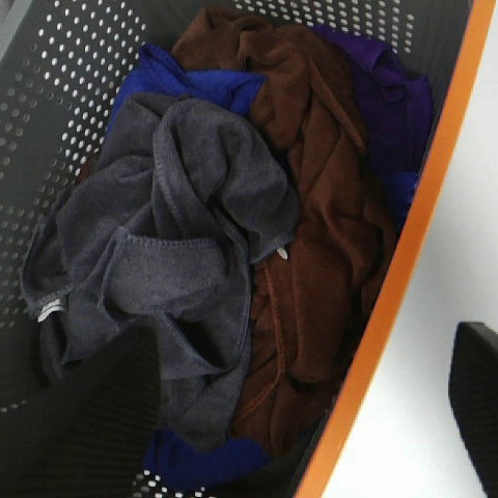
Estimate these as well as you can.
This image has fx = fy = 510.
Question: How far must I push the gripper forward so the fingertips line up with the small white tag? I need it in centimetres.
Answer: 22.9 cm.

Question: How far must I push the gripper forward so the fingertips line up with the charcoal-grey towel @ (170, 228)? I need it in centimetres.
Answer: 21.4 cm.

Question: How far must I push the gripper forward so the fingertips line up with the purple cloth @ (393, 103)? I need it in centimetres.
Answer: 29.9 cm.

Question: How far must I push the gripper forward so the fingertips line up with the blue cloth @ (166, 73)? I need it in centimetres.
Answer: 28.9 cm.

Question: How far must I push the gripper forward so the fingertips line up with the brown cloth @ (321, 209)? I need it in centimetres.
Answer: 21.2 cm.

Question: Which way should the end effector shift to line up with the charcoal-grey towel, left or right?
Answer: Left.

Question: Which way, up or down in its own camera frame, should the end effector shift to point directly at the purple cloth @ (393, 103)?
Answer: Up.

